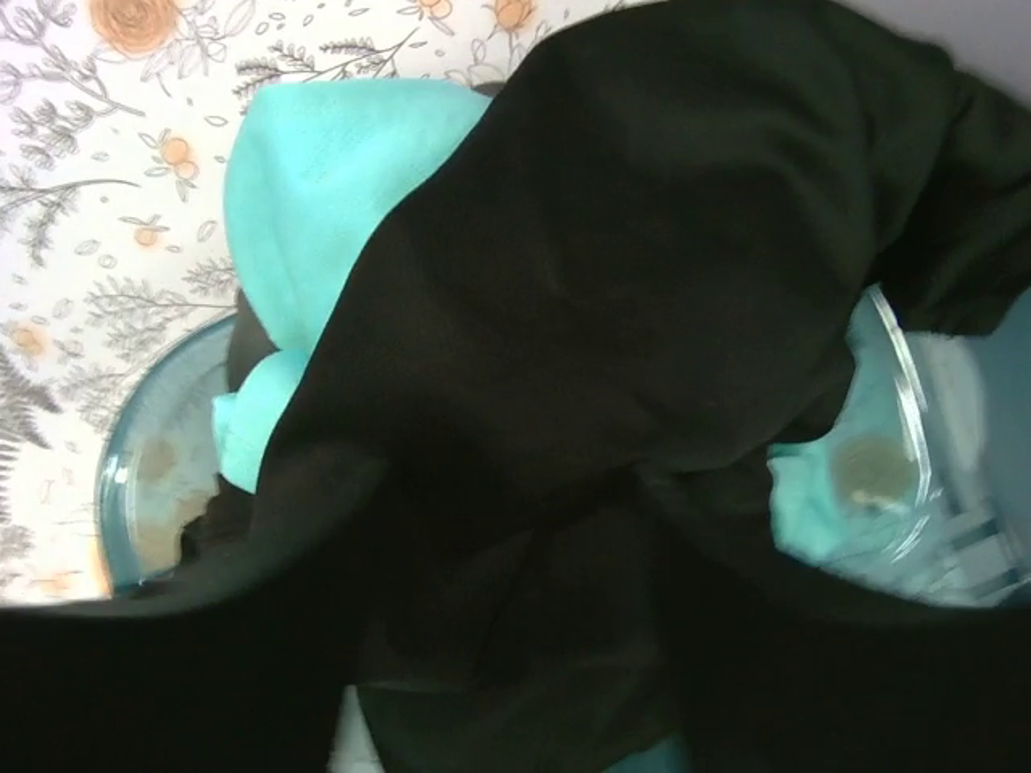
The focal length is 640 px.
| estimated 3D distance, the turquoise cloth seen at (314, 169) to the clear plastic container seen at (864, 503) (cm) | 28.3 |
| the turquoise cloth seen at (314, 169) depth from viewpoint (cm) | 15.7 |
